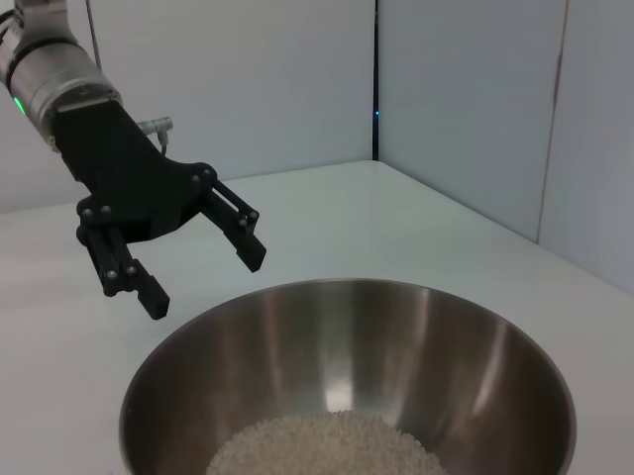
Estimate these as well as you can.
Point to the rice.
=> <327, 446>
How far is pixel <483, 141> from me, looking through this camera? Report lengths in inches.
=> 28.3 in
